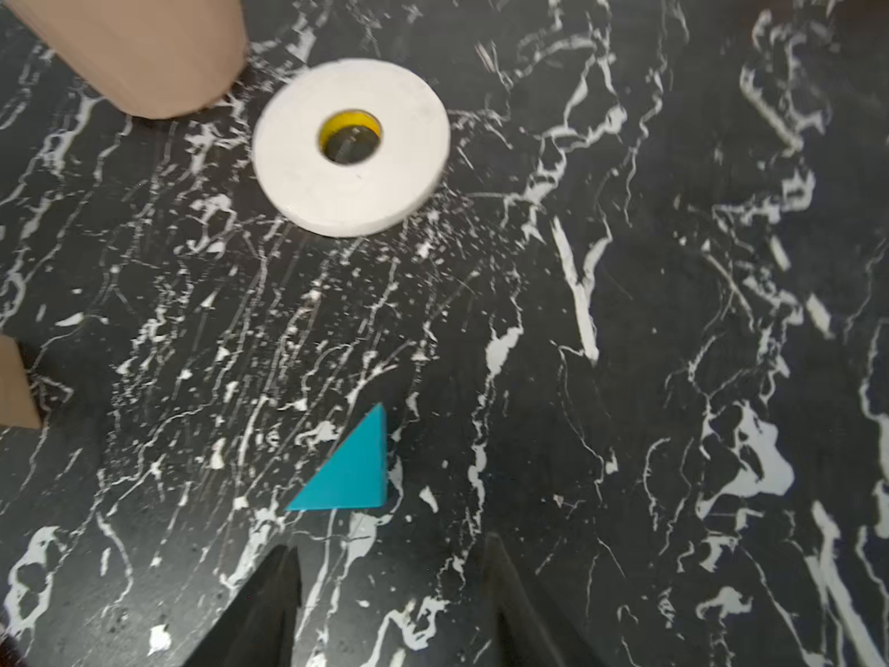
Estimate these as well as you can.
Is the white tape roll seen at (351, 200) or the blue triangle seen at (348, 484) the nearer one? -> The nearer one is the blue triangle.
